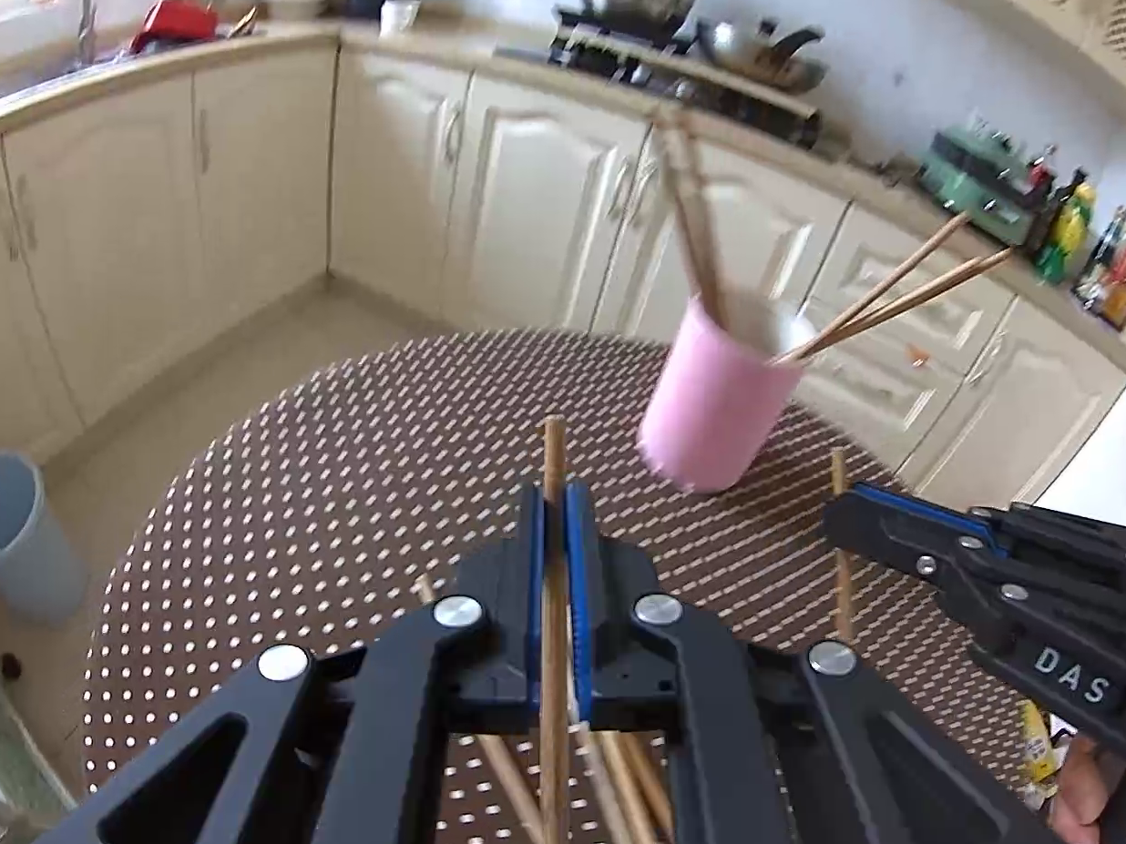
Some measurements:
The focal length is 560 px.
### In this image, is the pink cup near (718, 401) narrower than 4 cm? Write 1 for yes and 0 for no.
0

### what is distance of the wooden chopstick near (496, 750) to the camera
20.6 cm from the camera.

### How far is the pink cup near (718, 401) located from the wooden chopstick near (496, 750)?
About 22.4 cm.

